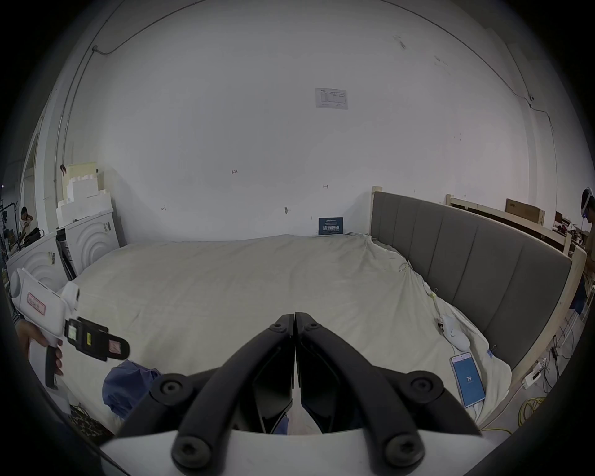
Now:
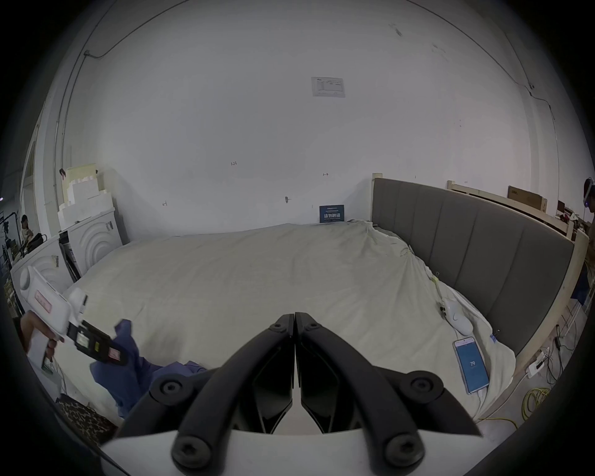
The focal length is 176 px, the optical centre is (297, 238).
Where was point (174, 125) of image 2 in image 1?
[177, 129]
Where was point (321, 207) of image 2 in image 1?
[320, 219]
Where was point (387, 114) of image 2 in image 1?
[389, 128]
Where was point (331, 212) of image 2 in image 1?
[330, 224]
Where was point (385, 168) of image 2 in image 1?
[385, 182]
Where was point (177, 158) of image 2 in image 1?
[178, 163]
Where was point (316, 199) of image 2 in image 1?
[315, 210]
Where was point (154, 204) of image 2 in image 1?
[153, 208]
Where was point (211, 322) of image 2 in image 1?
[208, 333]
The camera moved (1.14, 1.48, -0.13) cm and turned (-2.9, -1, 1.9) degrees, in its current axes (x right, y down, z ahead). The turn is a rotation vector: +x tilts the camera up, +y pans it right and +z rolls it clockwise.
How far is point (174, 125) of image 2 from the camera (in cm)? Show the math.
Match in image 1: (177, 129)
Lens distortion: too large to triangulate
Depth by eye ≈ 92.0 cm
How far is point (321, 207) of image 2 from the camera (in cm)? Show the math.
Match in image 1: (320, 219)
Lens distortion: small
With the camera's turn undone = (320, 219) rotated by (2.9, 1, -1.9) degrees = (323, 209)
Parallax in x = 323 − 321 = 2 px, too small to triangulate
Depth by eye ≈ 121.5 cm
